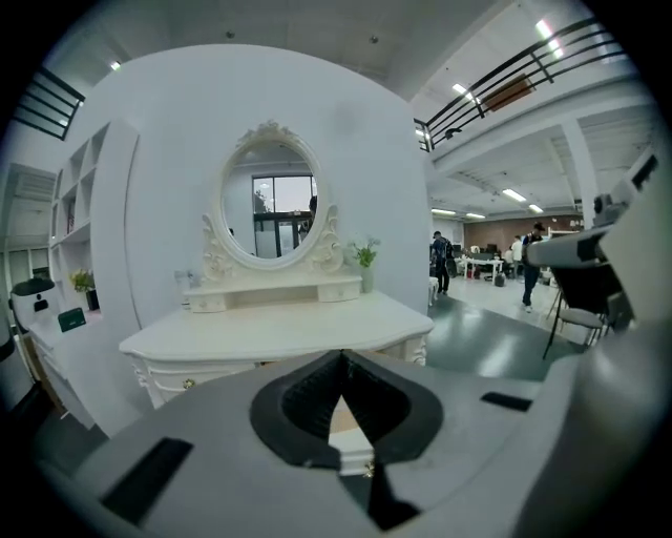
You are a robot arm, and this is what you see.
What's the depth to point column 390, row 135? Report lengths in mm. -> 755 mm
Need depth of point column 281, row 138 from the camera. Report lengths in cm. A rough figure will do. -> 60 cm
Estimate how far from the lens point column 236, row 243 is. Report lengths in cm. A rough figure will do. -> 65 cm
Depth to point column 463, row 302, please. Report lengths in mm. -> 2376 mm
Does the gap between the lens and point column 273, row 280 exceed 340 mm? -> Yes
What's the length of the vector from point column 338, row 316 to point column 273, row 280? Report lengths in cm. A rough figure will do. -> 34 cm
